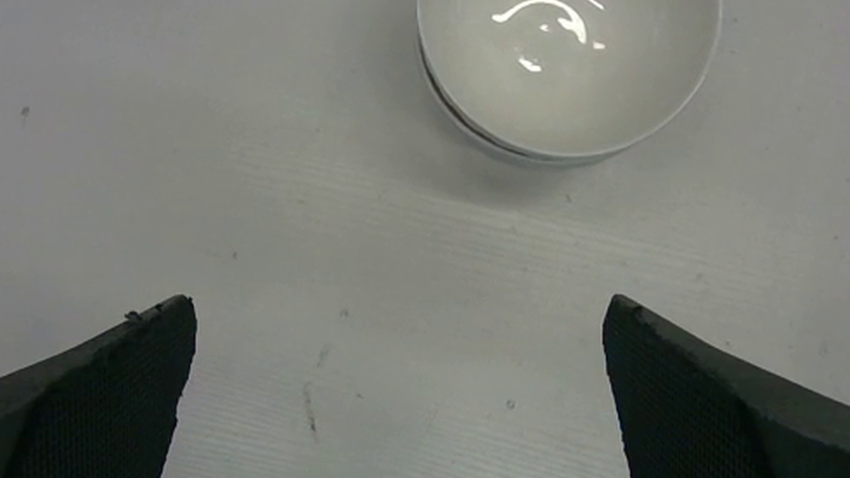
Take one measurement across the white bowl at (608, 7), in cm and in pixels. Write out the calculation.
True span ≈ 11.6 cm
Edges: (419, 7), (719, 7)
Apparent span = 719 - 419 = 300 px
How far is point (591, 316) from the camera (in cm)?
33.2
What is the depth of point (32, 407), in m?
0.092
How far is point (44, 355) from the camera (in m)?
0.325
